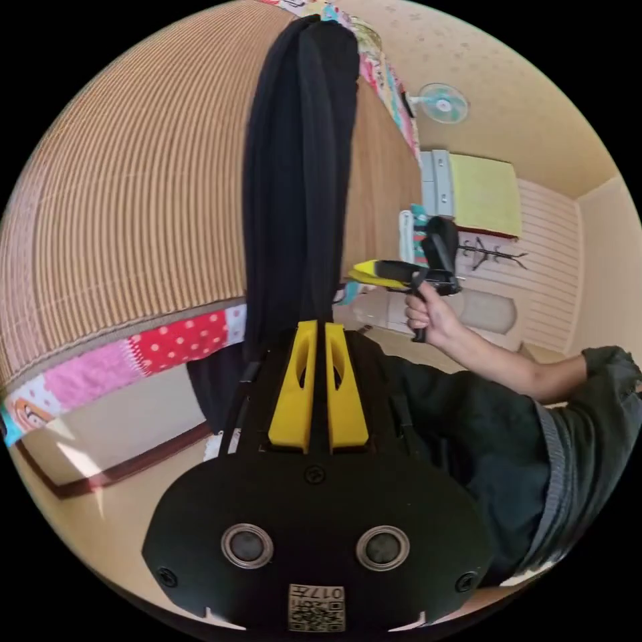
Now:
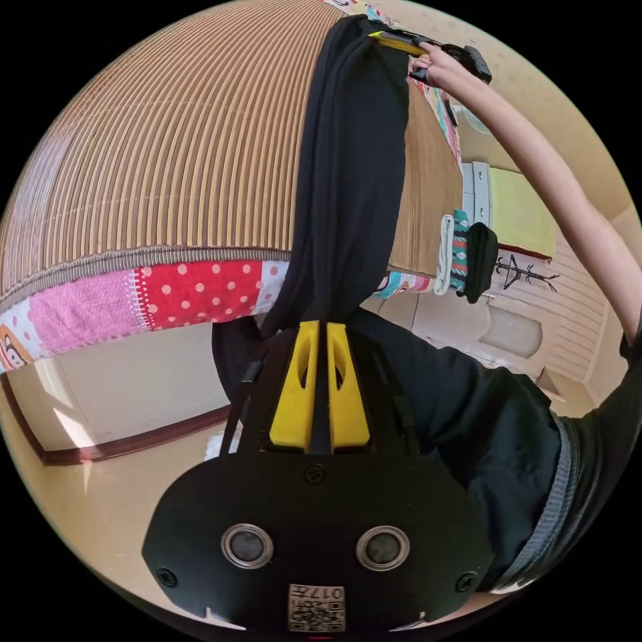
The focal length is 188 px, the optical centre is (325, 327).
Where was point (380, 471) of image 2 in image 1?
on the gripper
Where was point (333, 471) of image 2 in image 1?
on the gripper
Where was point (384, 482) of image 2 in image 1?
on the gripper
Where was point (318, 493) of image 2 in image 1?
on the gripper
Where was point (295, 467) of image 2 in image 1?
on the gripper
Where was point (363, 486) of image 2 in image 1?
on the gripper
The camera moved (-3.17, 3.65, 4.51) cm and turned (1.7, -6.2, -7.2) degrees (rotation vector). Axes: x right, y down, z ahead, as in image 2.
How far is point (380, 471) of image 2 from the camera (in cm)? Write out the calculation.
In image 1: it moves with the camera, so can't triangulate
Depth by eye ~ 4.6 cm
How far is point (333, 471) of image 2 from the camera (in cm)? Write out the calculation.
In image 1: it moves with the camera, so can't triangulate
Depth by eye ~ 4.7 cm
